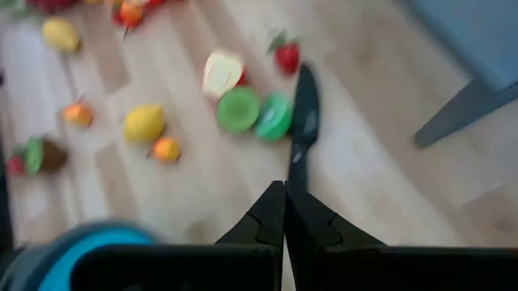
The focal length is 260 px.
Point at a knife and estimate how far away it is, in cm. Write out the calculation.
Position in the image: (304, 120)
Edges: (292, 126), (318, 129)
Apparent size = √((318 − 292)² + (129 − 126)²) = 26 px
Actual size ≈ 2.9 cm
Distance from the camera = focal length × actual size ÷ apparent size = 260 × 2.9 ÷ 26 = 29.0 cm
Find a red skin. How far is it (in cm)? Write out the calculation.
Position in the image: (288, 52)
Edges: (287, 44), (287, 74)
Apparent size = 74 − 44 = 30 px
Actual size ≈ 3.5 cm
Distance from the camera = focal length × actual size ÷ apparent size = 260 × 3.5 ÷ 30 = 30.3 cm
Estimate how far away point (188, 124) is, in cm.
33.8
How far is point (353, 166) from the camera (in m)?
0.279
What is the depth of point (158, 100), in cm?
35.8
